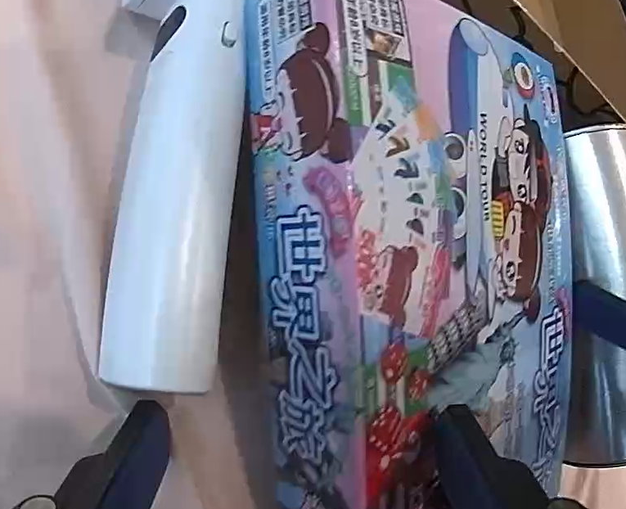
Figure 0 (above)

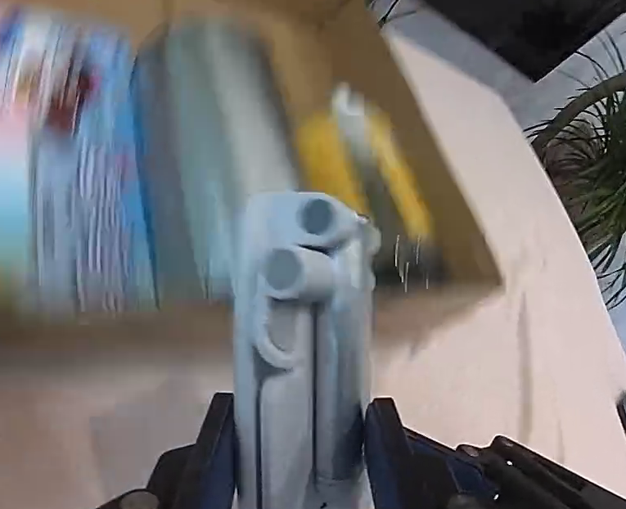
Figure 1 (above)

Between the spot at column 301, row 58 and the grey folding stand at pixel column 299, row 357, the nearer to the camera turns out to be the grey folding stand at pixel column 299, row 357.
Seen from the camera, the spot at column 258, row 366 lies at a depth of 0.117 meters.
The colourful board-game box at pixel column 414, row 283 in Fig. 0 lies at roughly 0.110 meters from the camera.
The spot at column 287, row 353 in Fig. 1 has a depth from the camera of 0.117 meters.
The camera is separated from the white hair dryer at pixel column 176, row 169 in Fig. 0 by 0.110 meters.
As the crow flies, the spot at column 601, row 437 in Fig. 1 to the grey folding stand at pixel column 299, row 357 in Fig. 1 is 0.519 meters.
